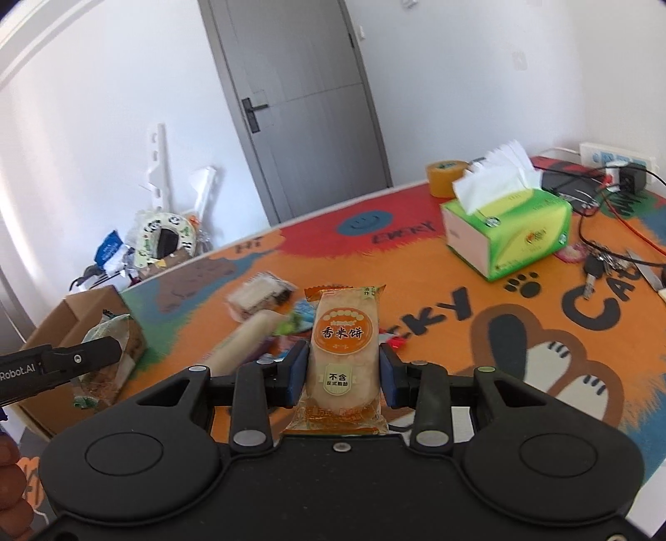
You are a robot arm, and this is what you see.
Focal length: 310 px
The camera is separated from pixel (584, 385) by 0.6 ft.
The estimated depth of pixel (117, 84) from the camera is 4.3 ft.
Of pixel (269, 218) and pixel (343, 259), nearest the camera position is pixel (343, 259).
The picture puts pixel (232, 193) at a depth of 6.1 ft.
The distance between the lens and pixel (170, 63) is 4.5 ft.
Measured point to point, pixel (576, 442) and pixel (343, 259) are 1.3 ft apart.
